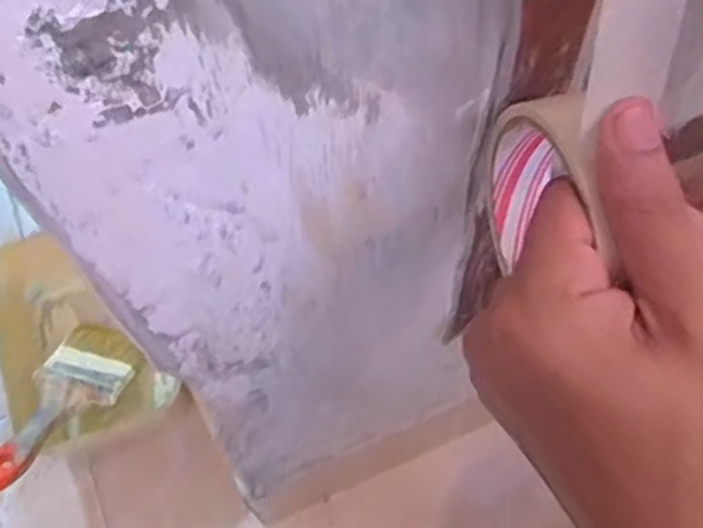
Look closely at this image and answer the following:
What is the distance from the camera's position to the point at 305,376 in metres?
0.449

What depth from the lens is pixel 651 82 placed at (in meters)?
0.225

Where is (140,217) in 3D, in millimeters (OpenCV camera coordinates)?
(-69, -15, 259)

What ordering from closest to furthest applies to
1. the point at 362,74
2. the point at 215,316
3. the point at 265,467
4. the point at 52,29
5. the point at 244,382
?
the point at 52,29
the point at 362,74
the point at 215,316
the point at 244,382
the point at 265,467

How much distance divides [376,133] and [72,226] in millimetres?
104

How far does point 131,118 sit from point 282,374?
235mm

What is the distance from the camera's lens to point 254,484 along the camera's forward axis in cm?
59.9

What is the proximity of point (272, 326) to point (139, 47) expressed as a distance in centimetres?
19.2

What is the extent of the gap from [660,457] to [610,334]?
3.5 centimetres

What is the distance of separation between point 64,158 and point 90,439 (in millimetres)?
548

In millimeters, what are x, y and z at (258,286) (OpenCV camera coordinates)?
(-39, 10, 334)

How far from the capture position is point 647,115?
0.225 metres

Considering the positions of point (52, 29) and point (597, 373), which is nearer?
point (52, 29)

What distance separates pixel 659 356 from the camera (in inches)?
8.57

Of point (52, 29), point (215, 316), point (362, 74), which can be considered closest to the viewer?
point (52, 29)

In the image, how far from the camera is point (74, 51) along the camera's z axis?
192 mm

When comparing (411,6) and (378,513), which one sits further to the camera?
(378,513)

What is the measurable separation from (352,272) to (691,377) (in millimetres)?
172

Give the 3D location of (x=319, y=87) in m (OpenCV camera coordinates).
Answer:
(-0.010, -0.054, 0.242)

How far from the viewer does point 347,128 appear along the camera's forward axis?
26.4 centimetres

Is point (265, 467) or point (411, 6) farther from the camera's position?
point (265, 467)

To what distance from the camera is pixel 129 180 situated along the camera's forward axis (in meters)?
0.240

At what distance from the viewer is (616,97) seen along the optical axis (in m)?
0.225
